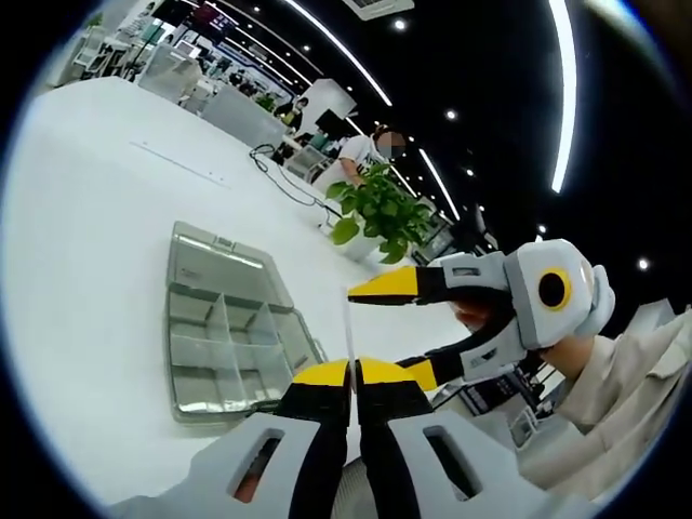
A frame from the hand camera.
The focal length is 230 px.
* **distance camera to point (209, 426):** 0.12 metres
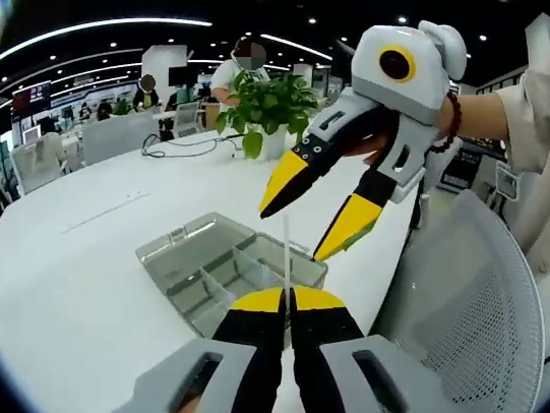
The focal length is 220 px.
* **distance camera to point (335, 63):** 1.65 metres
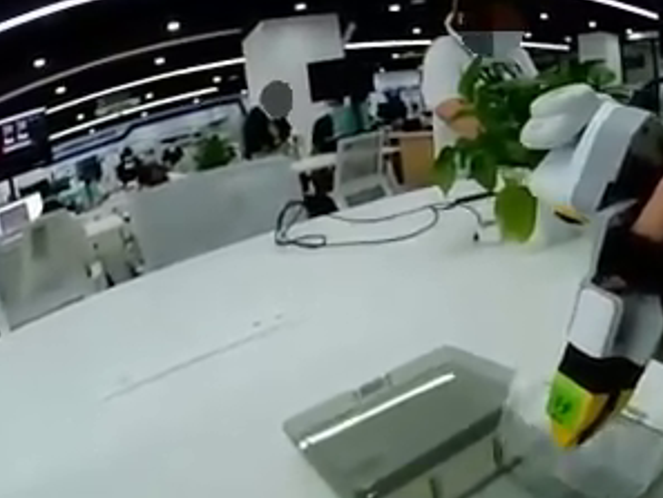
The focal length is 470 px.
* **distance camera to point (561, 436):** 0.21 metres
